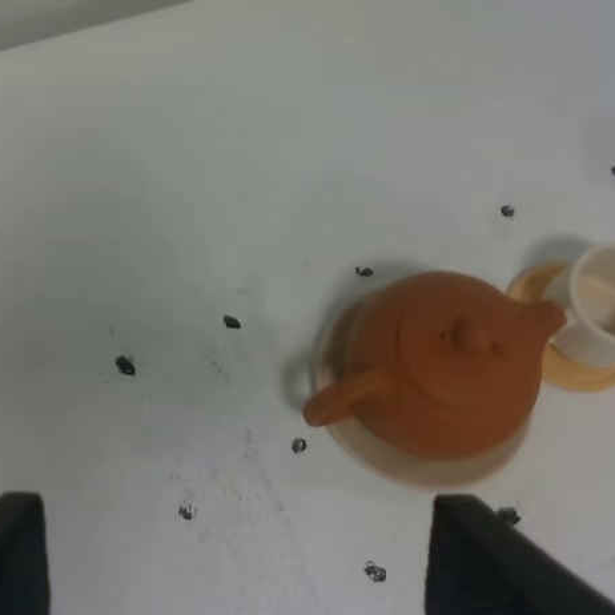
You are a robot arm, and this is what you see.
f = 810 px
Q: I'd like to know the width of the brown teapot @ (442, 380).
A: 86 mm
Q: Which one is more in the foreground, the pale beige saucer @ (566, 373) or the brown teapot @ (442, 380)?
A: the brown teapot
